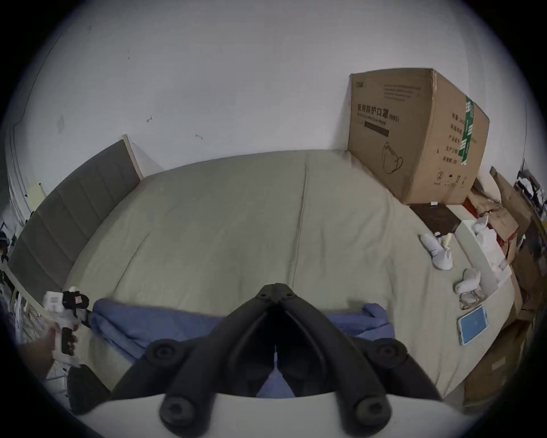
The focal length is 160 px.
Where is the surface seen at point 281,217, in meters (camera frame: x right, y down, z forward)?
(0.022, -0.005, 0.458)

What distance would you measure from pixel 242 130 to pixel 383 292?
3.213 ft

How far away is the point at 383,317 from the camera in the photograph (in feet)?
0.665

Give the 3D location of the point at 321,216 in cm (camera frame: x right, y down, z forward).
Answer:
(13.7, -0.9, 44.9)

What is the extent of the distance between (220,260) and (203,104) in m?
0.880

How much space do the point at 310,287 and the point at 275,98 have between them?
90.9 cm

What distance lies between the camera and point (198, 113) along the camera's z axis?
752mm

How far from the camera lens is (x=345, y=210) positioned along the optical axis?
18.18 inches

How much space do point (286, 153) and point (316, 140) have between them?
216 mm

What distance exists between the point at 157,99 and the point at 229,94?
1.574ft

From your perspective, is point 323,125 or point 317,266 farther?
point 323,125

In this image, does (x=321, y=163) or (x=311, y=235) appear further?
(x=321, y=163)

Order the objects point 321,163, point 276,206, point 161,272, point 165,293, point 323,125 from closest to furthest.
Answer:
point 165,293 → point 161,272 → point 276,206 → point 321,163 → point 323,125

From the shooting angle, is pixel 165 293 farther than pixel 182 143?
No

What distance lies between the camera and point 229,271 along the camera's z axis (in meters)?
0.337

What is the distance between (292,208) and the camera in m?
0.485

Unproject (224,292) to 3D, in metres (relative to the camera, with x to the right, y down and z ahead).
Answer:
(-0.100, 0.149, 0.300)

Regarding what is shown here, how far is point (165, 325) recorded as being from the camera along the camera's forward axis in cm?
23.5

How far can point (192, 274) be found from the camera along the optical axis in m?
0.334

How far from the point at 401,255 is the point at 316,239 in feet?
0.754

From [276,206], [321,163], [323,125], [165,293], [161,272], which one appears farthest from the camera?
[323,125]

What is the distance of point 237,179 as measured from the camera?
66.8 cm

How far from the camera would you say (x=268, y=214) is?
474 millimetres
